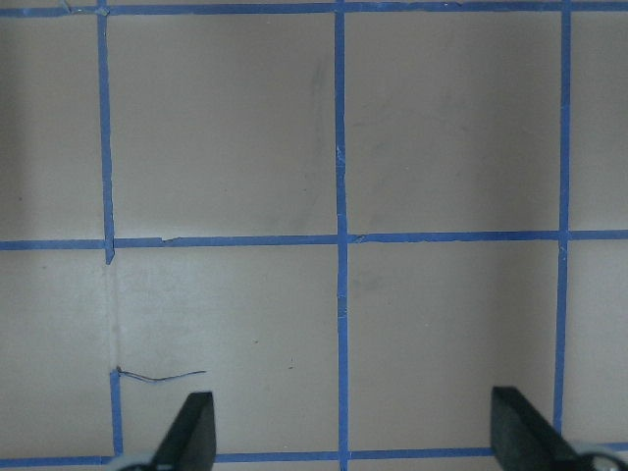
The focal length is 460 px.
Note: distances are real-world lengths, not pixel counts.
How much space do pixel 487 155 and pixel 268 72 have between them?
9.60 inches

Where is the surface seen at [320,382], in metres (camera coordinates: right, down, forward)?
(0.005, 0.159, 0.495)

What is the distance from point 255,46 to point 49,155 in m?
0.241

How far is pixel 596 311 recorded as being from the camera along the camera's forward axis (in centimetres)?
49.5

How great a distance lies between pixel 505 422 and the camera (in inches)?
5.28

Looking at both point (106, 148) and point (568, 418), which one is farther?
point (568, 418)

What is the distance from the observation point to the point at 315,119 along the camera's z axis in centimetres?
47.4

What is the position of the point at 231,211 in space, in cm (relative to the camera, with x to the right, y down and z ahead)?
(-8.9, -2.5, 47.9)

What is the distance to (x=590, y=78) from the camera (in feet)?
1.560

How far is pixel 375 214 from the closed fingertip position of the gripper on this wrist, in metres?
0.336

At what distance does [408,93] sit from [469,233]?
6.29 inches

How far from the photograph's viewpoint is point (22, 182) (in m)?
0.473

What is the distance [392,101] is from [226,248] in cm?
23.2

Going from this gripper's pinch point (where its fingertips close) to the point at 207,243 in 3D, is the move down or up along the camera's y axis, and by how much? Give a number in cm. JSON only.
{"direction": "up", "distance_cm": 4.9}

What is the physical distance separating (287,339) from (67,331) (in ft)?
0.772

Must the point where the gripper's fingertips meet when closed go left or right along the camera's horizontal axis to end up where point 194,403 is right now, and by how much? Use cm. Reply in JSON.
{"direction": "left", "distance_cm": 4.8}

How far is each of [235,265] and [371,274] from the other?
5.72 inches

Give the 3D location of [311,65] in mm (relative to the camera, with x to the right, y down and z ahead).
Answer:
(-5, -175, 469)

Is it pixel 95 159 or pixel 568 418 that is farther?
pixel 568 418

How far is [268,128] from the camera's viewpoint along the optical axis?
0.474m

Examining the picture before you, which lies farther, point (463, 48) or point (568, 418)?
point (568, 418)

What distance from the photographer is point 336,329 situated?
0.491 metres

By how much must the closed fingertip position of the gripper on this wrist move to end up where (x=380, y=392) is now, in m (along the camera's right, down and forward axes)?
(0.058, 0.113, 0.337)

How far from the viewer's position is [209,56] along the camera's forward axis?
46.7 cm

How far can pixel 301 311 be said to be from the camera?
0.489 m
